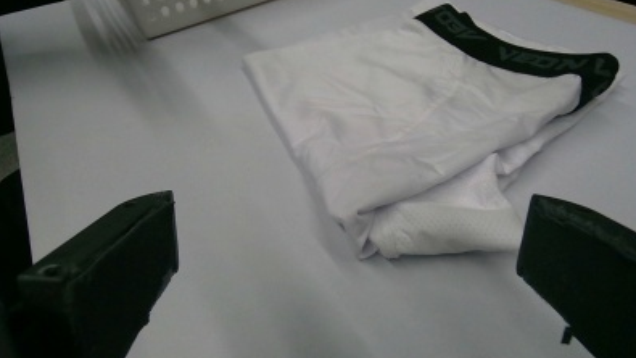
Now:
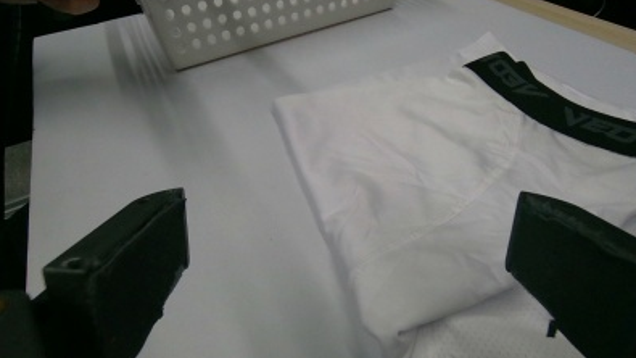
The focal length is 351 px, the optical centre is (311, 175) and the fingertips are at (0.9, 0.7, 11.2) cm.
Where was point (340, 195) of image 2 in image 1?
[307, 127]
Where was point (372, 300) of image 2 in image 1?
[336, 195]
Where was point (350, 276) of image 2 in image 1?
[317, 183]
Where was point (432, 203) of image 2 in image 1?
[386, 127]
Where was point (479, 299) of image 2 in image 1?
[423, 187]
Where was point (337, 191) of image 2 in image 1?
[304, 124]
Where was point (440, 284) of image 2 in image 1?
[391, 178]
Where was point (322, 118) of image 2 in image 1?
[289, 69]
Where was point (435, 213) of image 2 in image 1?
[389, 133]
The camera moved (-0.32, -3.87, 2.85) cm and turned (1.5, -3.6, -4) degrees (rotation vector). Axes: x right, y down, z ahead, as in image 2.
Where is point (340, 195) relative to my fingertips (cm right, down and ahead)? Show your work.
Match in image 1: (307, 127)
Lens distortion: small
With the camera's turn undone = (307, 127) rotated by (-1.5, 3.6, 4) degrees = (332, 137)
Shift in y = 137 - 195 = -58 px
Pixels from centre = 137 - 175 = -38 px
Depth = (focal length × move down - pixels from centre × move ahead) / shift = (351 × (-3.87) - (-38) × 2.85) / (-58) = (-1358.37 - (-108.3)) / (-58) = -1250.07 / (-58) = 21.6 cm
Right of the camera = (x - centre x) × depth / focal length = (340 - 311) × 21.6 / 351 = 1.8 cm
Down from the camera = (y - centre y) × depth / focal length = (195 - 175) × 21.6 / 351 = 1.2 cm
Offset = (right, down, depth) - fingertips = (1.8, 1.2, 21.6) - (0.9, 0.7, 11.2) = (0.9, 0.5, 10.4) cm
Is that point where the fingertips would close? no
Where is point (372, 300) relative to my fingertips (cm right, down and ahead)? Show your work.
Match in image 1: (336, 195)
Lens distortion: small
With the camera's turn undone = (336, 195) rotated by (-1.5, 3.6, 4) degrees = (357, 207)
Shift in y = 207 - 300 = -93 px
Pixels from centre = 207 - 175 = 32 px
Depth = (focal length × move down - pixels from centre × move ahead) / shift = (351 × (-3.87) - 32 × 2.85) / (-93) = (-1358.37 - 91.2) / (-93) = -1449.57 / (-93) = 15.6 cm
Right of the camera = (x - centre x) × depth / focal length = (372 - 311) × 15.6 / 351 = 2.7 cm
Down from the camera = (y - centre y) × depth / focal length = (300 - 175) × 15.6 / 351 = 5.6 cm
Offset = (right, down, depth) - fingertips = (2.7, 5.6, 15.6) - (0.9, 0.7, 11.2) = (1.8, 4.9, 4.4) cm
Is that point where the fingertips would close? no
